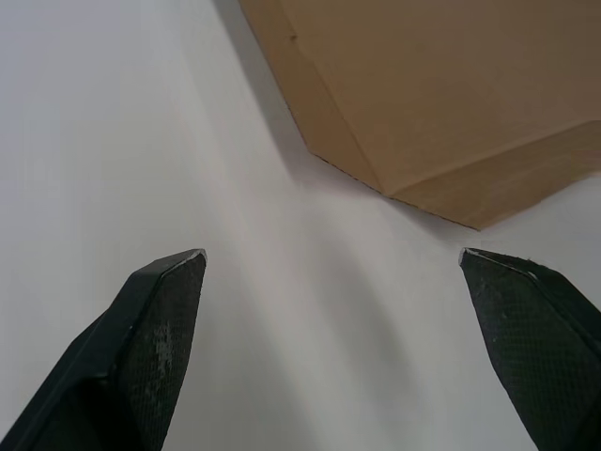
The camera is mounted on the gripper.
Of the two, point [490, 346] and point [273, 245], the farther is point [273, 245].
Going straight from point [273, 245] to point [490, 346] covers ten centimetres.
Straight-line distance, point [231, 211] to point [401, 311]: nine centimetres.
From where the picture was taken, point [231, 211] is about seventeen centimetres away.
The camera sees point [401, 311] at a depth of sixteen centimetres.
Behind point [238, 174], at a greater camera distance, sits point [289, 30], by three centimetres.
